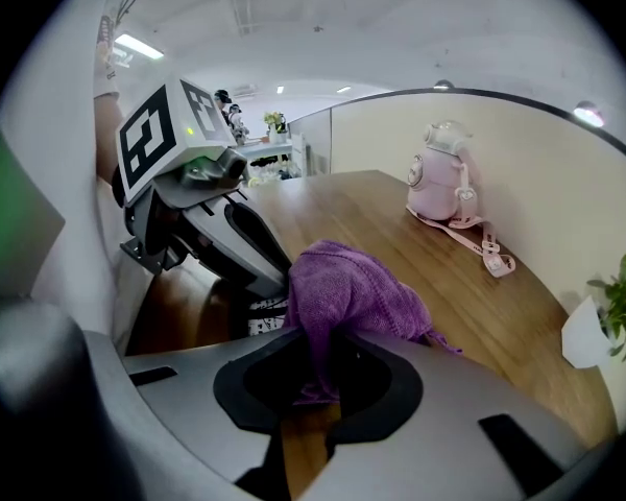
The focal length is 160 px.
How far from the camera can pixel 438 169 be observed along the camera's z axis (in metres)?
0.187

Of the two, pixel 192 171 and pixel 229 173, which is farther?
pixel 229 173

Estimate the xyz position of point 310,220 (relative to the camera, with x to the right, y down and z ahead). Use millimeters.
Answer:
(-5, -51, 269)

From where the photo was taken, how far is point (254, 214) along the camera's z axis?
16.1 cm

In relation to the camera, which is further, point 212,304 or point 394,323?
point 212,304

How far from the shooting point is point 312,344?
0.091 metres

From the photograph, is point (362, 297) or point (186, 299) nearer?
point (362, 297)

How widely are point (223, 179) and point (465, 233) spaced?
0.368 meters

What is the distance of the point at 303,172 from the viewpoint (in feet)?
3.257

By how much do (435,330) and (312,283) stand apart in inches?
5.00

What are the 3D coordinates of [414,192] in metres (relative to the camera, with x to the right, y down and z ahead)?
(0.184, -0.106, 0.245)

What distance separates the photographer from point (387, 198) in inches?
12.72

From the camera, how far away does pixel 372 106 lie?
0.421 metres

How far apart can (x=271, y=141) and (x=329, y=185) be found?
4.997ft

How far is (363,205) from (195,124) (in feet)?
0.962

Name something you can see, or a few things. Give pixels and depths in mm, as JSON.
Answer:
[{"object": "purple cloth", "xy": [351, 291], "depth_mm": 101}]

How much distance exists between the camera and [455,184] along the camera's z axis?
17.9 cm

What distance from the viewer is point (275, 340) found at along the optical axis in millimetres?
80
